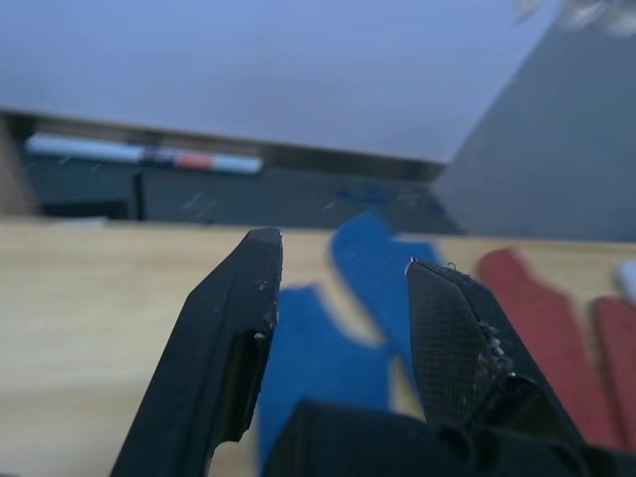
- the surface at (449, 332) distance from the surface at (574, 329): 25.1 centimeters
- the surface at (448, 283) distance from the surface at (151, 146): 113.8 centimeters
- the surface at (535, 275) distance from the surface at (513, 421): 28.3 centimeters
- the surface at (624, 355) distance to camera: 26.0 centimeters
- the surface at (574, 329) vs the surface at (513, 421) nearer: the surface at (513, 421)
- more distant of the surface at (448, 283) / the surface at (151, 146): the surface at (151, 146)
